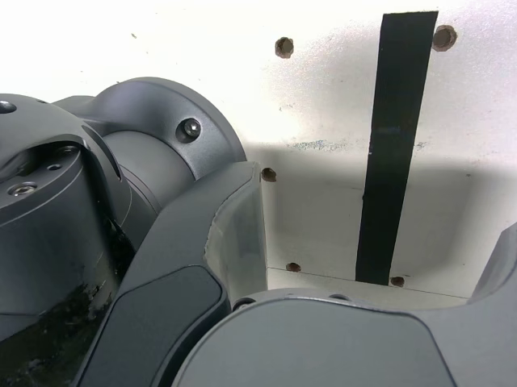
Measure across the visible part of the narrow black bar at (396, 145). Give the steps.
Real size ≈ 2.0 cm
Opposite edges: (370, 141), (413, 149)
Size in the image = √((413 - 370)² + (149 - 141)²) = 44 px
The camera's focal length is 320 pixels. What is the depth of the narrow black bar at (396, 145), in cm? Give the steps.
Depth = focal length · real size / size in the image = 320 · 2.0 / 44 = 14.5 cm
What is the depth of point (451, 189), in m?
0.154
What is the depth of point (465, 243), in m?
0.167
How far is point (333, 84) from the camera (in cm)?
14.5
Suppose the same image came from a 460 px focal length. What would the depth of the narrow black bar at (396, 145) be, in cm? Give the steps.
Depth = focal length · real size / size in the image = 460 · 2.0 / 44 = 20.9 cm
